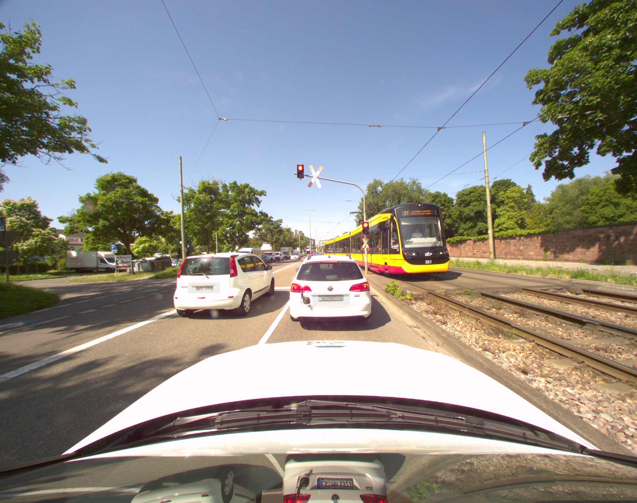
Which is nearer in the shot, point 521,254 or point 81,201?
point 521,254

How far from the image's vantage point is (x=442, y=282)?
929cm

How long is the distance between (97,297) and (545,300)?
53.7ft

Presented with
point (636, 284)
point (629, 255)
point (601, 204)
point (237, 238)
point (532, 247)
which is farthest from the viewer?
point (601, 204)

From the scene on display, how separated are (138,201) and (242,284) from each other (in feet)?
72.8

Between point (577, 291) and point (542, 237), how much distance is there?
11.3 meters

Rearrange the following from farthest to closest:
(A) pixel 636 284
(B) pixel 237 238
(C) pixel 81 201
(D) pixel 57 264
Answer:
(D) pixel 57 264
(B) pixel 237 238
(C) pixel 81 201
(A) pixel 636 284

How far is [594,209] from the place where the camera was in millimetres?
50212

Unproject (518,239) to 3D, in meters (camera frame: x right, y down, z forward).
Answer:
(14.79, -0.76, 18.03)

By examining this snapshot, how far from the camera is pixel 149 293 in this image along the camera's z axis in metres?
10.5

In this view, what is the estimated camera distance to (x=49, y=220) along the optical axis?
30092mm

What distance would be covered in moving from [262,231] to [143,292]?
1438 inches

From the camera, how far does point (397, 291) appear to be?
7285 millimetres

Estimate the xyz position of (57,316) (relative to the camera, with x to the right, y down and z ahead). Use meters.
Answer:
(-7.71, 1.90, 6.94)

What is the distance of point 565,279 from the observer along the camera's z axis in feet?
28.1

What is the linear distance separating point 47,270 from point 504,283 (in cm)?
5538

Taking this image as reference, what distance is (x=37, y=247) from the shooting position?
89.9ft

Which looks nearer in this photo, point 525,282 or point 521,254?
point 525,282

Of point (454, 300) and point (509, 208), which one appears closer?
point (454, 300)

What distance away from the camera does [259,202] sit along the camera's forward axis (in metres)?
35.3

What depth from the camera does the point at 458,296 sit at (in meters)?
7.53

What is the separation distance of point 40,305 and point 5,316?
1.14 m

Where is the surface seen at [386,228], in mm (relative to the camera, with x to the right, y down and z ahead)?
(2936, -989, 10994)
